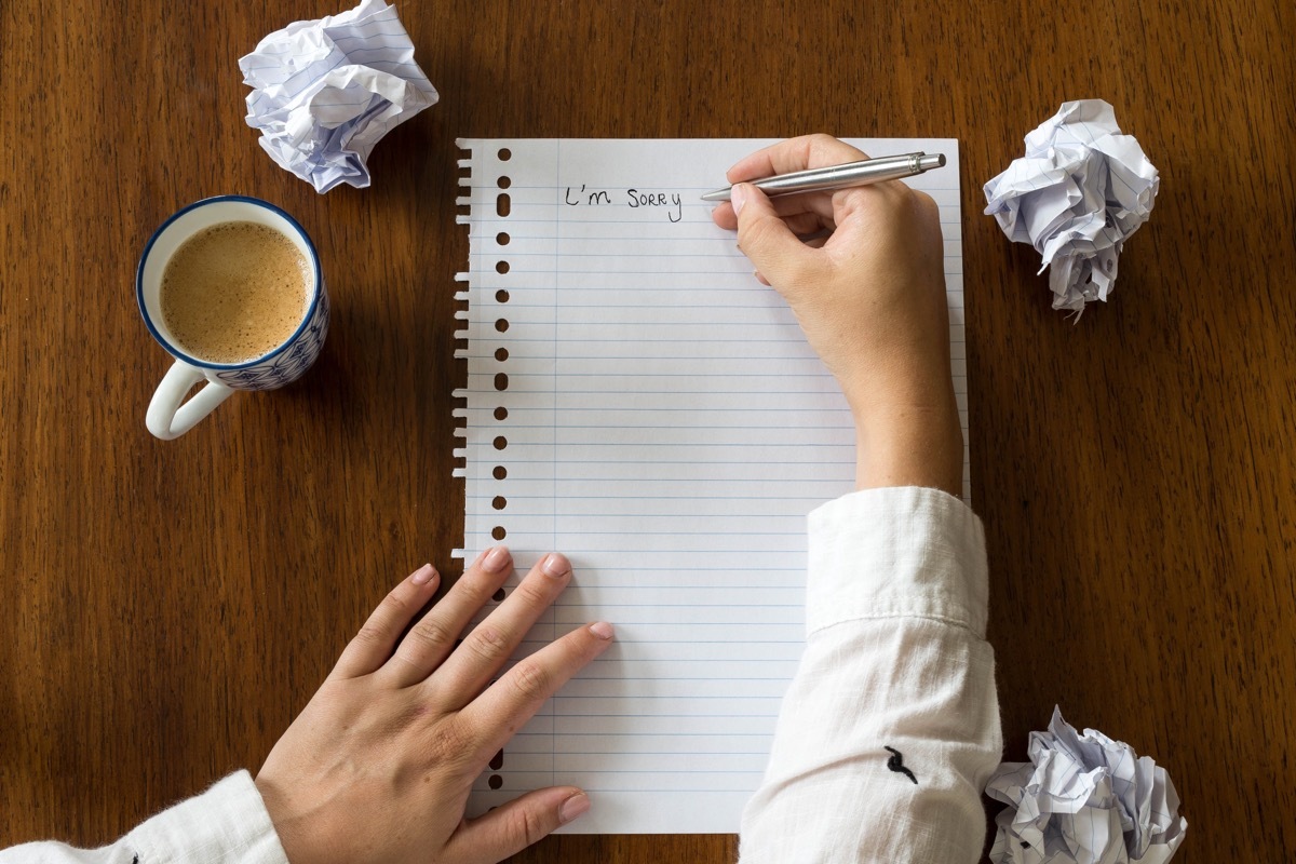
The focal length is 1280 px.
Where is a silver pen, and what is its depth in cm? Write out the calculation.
Location: (840, 176)
Edge pixels: (702, 197), (944, 158)
Size in the image = √((944 − 702)² + (197 − 158)²) = 245 px
Real size ≈ 10.0 cm
Distance = focal length × real size ÷ size in the image = 1280 × 10.0 ÷ 245 = 52.2 cm
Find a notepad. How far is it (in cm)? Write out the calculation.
Location: (647, 460)
Edge pixels: (631, 144), (673, 828)
Size in the image = √((673 − 631)² + (828 − 144)²) = 685 px
Real size ≈ 29.4 cm
Distance = focal length × real size ÷ size in the image = 1280 × 29.4 ÷ 685 = 54.9 cm
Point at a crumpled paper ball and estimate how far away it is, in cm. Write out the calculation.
Location: (1075, 200)
Edge pixels: (1064, 309), (1088, 98)
Size in the image = √((1088 − 1064)² + (309 − 98)²) = 212 px
Real size ≈ 8.8 cm
Distance = focal length × real size ÷ size in the image = 1280 × 8.8 ÷ 212 = 53.1 cm
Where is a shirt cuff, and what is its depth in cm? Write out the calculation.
Location: (896, 559)
Edge pixels: (810, 557), (985, 561)
Size in the image = √((985 − 810)² + (561 − 557)²) = 175 px
Real size ≈ 6.9 cm
Distance = focal length × real size ÷ size in the image = 1280 × 6.9 ÷ 175 = 50.5 cm
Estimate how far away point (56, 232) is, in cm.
55.7
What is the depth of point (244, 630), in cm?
53.7
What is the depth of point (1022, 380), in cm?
55.3
